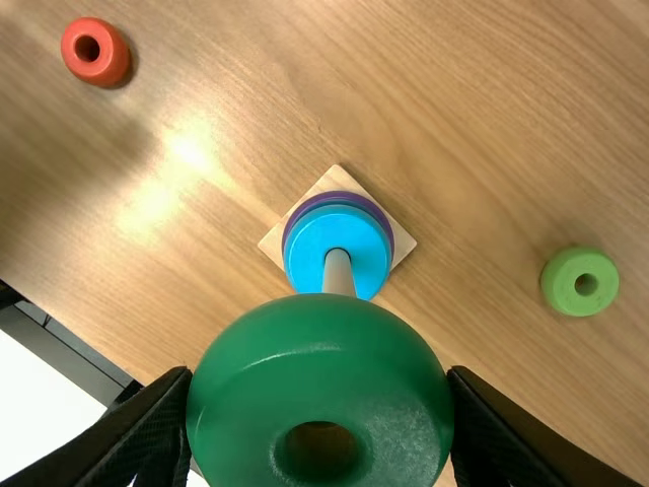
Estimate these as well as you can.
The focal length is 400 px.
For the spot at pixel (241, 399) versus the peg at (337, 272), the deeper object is the peg at (337, 272).
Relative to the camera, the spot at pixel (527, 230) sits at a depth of 301mm.
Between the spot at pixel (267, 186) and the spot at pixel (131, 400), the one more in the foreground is the spot at pixel (131, 400).
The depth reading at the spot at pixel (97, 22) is 263mm.
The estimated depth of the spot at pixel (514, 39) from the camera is 276mm.
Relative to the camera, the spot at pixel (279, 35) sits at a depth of 280mm.
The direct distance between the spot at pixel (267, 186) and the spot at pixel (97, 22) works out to 157mm.
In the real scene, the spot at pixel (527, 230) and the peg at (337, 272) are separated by 193mm, point to point.
